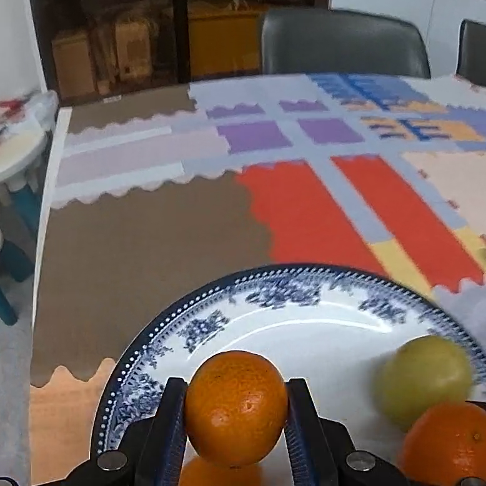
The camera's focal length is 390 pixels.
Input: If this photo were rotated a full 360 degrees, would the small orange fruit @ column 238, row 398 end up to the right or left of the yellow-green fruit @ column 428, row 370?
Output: left
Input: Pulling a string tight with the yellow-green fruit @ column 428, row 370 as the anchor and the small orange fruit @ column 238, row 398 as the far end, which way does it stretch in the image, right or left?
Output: left
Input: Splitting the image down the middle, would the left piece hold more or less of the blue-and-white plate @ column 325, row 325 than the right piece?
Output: less
